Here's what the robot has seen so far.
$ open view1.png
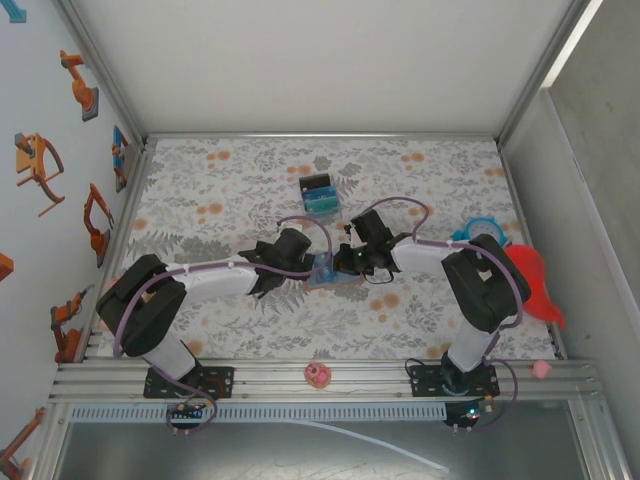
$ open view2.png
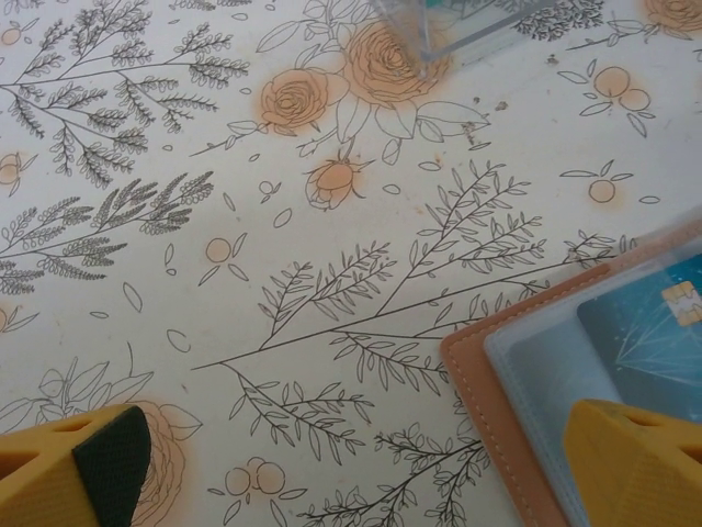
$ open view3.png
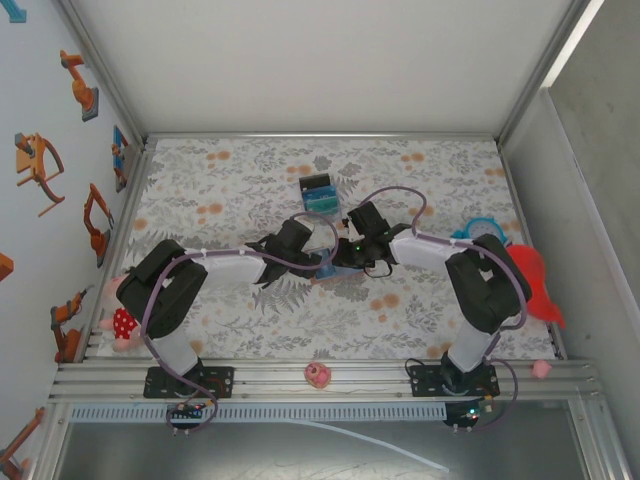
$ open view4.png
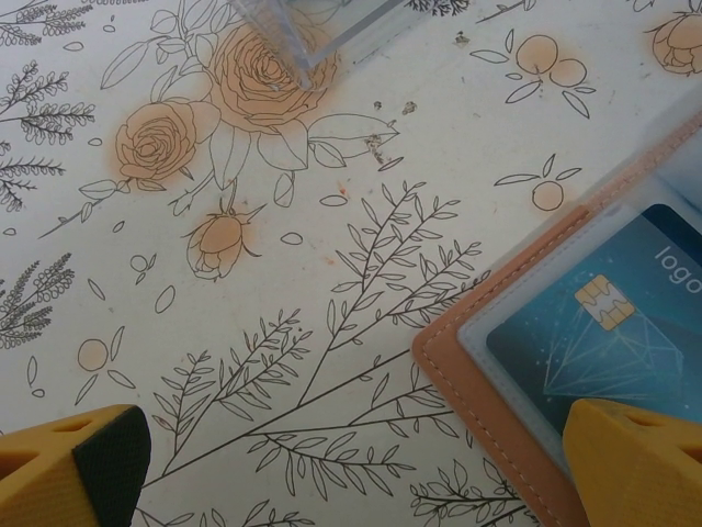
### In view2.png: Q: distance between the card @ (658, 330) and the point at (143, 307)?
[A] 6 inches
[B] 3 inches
A

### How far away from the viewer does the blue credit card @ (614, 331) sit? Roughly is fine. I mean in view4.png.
4 inches

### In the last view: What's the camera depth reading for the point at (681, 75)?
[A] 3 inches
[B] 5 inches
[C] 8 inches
B

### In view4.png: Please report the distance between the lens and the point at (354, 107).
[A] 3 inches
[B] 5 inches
B

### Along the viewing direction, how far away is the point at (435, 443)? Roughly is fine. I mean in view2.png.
5 inches

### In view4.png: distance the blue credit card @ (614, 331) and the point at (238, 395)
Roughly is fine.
4 inches

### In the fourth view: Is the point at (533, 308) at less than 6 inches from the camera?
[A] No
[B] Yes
B

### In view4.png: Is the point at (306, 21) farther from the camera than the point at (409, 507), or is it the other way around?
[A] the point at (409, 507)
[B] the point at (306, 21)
B

